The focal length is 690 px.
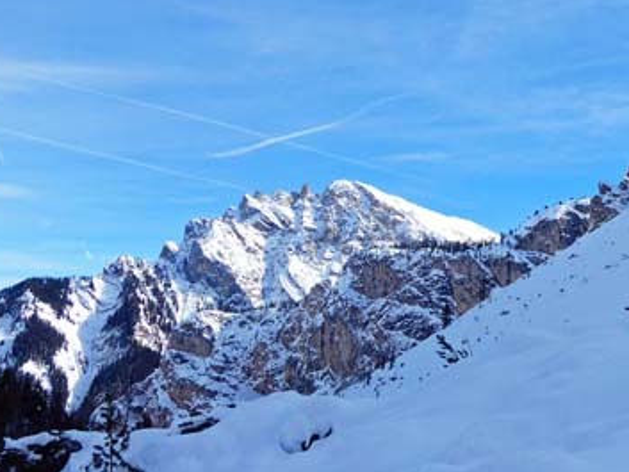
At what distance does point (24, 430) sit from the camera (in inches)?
2821

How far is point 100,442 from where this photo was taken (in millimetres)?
14909

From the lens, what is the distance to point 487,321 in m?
36.0

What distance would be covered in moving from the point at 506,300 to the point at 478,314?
5.92 feet

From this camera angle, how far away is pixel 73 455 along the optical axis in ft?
52.8

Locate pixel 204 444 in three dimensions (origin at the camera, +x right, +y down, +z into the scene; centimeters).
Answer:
(-156, 302, 1101)

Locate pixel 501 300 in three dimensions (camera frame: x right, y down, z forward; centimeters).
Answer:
(1084, 364, 3959)

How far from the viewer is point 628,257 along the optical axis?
109ft

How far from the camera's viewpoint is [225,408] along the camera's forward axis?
14570mm

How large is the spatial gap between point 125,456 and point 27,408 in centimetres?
7349

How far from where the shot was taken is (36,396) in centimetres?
8472

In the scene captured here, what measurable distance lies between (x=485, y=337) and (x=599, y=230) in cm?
1781

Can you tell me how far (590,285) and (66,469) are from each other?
2428 cm

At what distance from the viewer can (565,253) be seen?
43.7m

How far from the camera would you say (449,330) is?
39102 millimetres

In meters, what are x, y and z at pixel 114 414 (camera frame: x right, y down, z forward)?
(-3.33, 2.98, 12.89)
